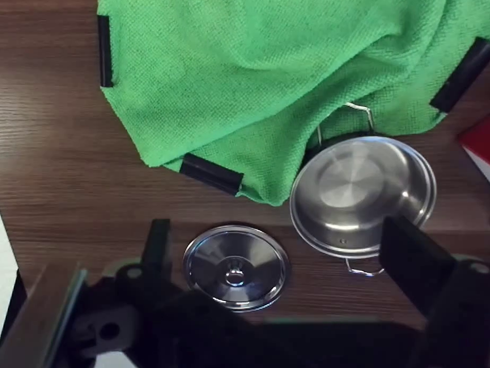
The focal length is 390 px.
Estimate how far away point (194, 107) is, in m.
0.273
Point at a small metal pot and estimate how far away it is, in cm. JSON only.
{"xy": [366, 182], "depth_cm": 28.0}
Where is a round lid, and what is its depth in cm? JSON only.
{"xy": [236, 264], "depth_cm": 33.4}
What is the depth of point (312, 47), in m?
0.247
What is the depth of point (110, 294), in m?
0.110
